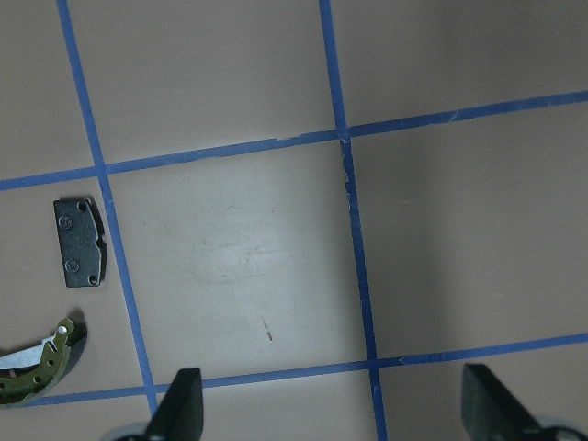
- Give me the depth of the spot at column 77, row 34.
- Approximately 40.0 cm
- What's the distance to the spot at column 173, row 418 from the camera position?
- Approximately 11.4 cm
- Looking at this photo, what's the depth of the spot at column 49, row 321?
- Approximately 45.3 cm
